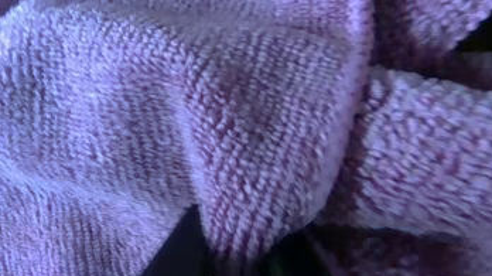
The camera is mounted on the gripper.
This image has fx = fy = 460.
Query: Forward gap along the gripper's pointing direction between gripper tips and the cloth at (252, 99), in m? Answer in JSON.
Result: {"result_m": 0.007}
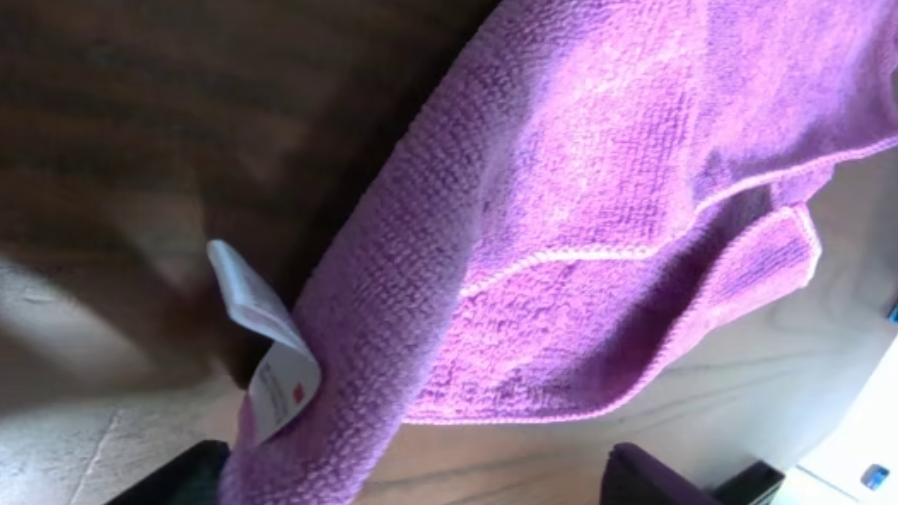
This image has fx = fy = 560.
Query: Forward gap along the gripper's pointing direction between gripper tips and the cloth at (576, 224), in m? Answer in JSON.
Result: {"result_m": 0.052}
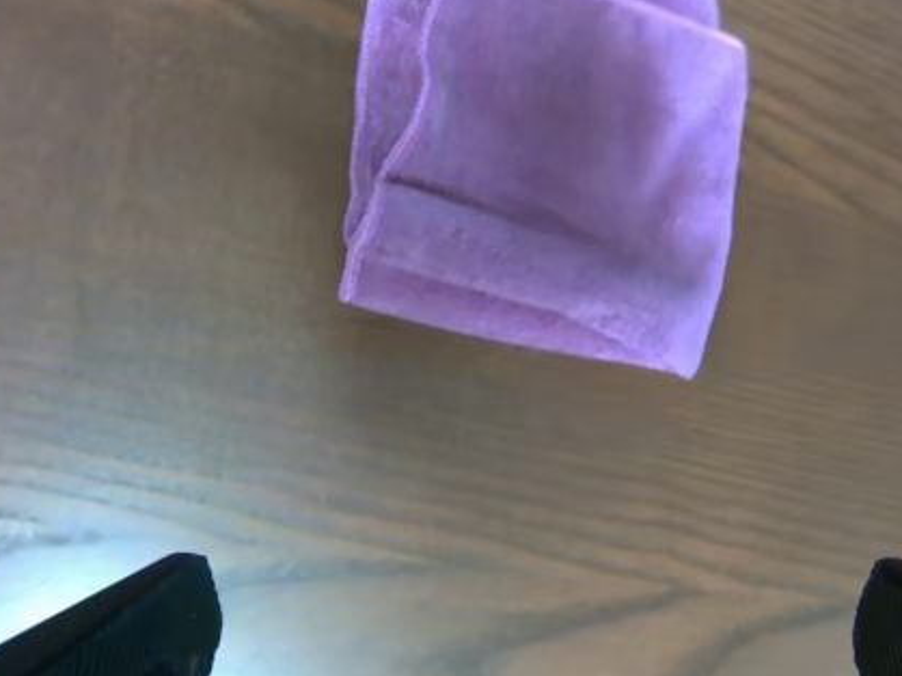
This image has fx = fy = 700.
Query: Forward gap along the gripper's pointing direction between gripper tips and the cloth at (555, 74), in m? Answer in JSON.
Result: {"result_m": 0.211}
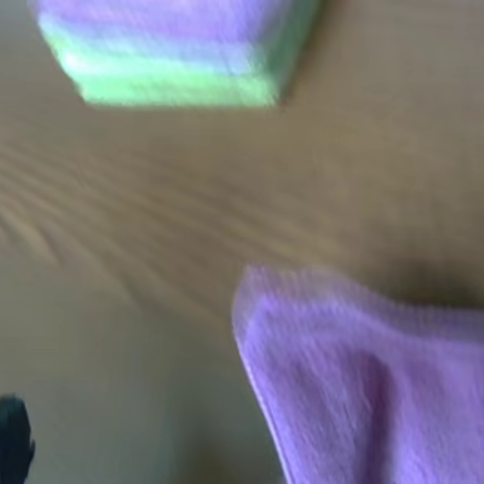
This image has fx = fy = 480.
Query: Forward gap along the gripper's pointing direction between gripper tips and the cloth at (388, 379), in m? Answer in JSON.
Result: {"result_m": 0.076}
